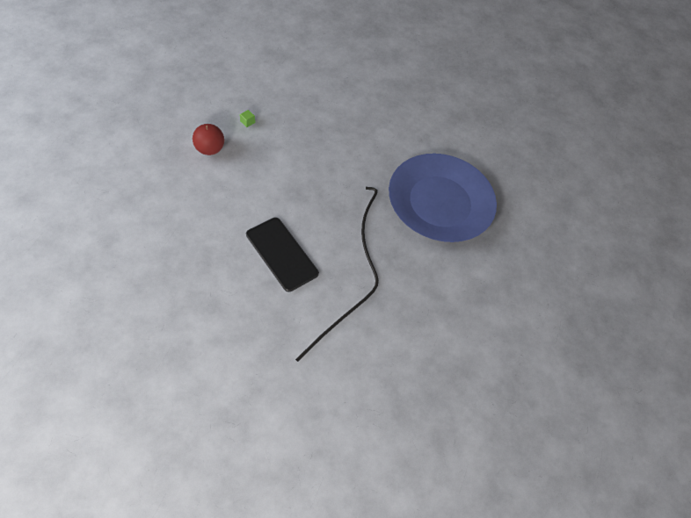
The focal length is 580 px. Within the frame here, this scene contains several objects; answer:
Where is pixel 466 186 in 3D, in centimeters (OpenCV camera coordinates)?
(25.4, -15.3, 122.8)

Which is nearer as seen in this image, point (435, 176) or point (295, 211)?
point (295, 211)

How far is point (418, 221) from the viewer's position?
1165 millimetres

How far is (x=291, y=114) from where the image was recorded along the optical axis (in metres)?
1.286

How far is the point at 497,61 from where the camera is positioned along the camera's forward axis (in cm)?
145.5

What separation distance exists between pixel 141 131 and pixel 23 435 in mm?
629

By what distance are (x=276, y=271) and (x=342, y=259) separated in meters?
0.129

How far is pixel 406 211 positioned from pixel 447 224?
0.086 meters

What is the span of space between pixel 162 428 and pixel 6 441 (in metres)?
0.227

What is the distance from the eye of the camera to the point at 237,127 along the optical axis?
1.249 metres

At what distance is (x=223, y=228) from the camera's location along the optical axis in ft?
3.661

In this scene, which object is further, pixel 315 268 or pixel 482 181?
pixel 482 181

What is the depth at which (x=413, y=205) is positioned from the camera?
119.0cm

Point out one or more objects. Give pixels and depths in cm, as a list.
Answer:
- block (247, 118): 123.4 cm
- phone (282, 254): 109.2 cm
- plate (442, 197): 120.8 cm

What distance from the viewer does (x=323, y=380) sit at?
985mm

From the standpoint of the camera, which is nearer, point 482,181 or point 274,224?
point 274,224

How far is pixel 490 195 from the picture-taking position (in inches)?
47.45

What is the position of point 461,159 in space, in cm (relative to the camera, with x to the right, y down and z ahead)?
(24.6, -21.3, 124.4)
